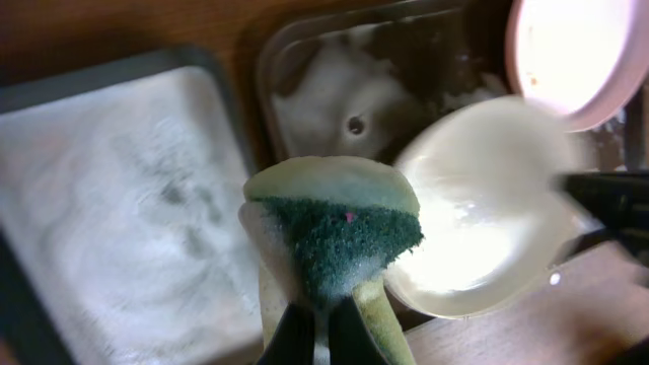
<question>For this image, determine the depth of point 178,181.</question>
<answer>10.2 inches</answer>
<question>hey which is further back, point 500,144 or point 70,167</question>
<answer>point 500,144</answer>
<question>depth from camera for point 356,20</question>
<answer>10.8 inches</answer>
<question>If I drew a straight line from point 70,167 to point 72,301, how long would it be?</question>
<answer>4.1 inches</answer>
